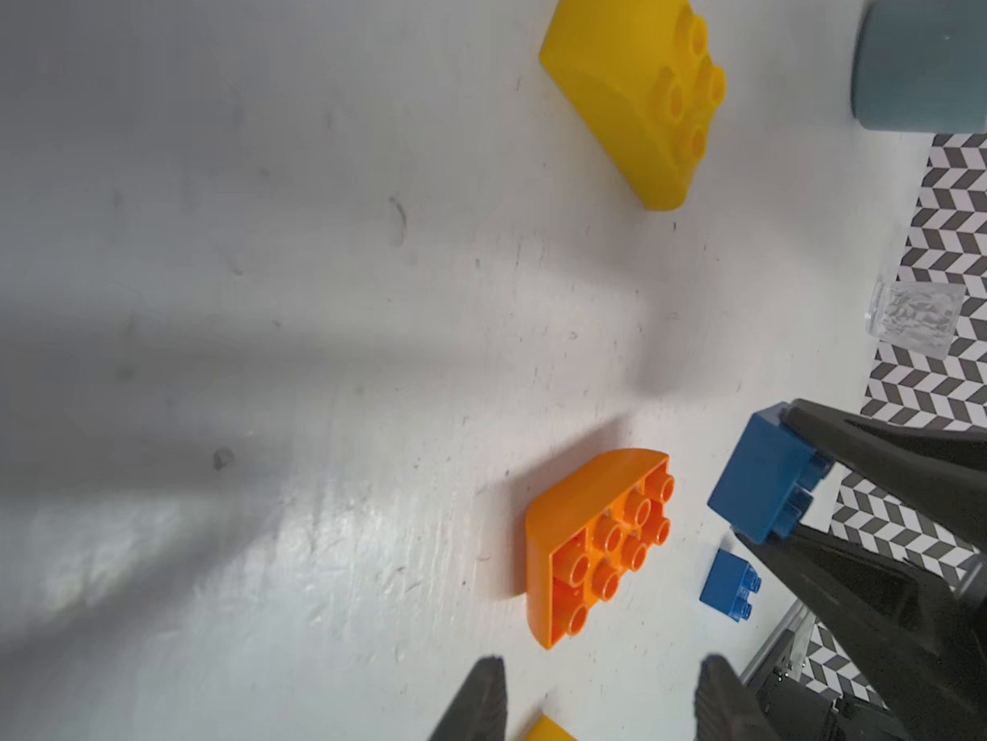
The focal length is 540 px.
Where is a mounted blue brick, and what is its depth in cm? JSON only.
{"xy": [763, 493], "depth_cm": 16.3}
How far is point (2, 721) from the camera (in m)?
0.074
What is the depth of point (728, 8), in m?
0.198
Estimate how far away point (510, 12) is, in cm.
11.7
